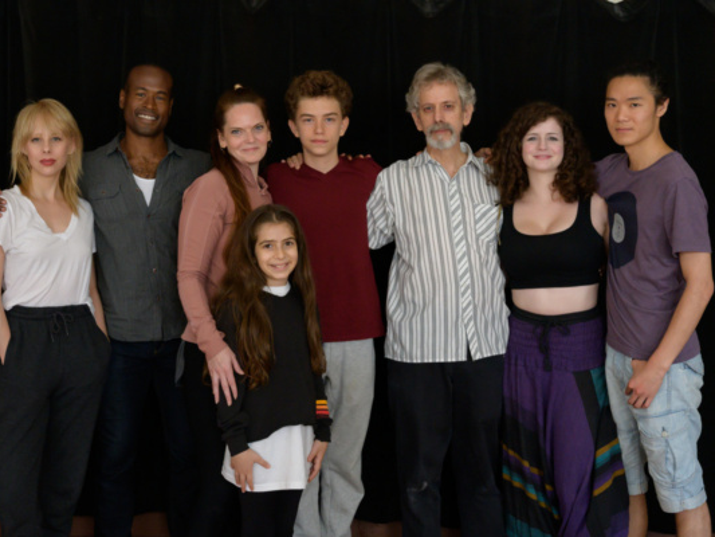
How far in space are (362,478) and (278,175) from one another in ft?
4.24

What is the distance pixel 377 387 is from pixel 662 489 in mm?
1110

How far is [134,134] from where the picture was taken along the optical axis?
8.00ft

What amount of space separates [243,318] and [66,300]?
65cm

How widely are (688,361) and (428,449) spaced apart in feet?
2.85

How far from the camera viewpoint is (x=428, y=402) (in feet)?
7.57

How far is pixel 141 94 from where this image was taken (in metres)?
2.41

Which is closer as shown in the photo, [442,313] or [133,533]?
[442,313]

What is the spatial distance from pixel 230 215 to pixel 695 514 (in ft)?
5.70

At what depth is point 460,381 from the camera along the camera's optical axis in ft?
7.52

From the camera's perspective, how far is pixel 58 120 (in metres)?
2.20

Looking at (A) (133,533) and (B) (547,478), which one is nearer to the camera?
(B) (547,478)

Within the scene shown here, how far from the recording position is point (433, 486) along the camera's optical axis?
2349 mm

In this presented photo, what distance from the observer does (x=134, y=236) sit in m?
2.35

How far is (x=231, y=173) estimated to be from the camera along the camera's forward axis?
220 centimetres

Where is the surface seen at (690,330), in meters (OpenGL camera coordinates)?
(1.00, -0.19, -2.09)

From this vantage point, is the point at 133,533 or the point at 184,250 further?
the point at 133,533

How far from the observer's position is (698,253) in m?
2.07

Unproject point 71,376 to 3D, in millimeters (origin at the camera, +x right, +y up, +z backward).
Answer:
(-900, -340, -2159)

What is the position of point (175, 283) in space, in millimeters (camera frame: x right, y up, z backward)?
(-640, -54, -2412)

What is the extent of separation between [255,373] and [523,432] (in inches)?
38.4
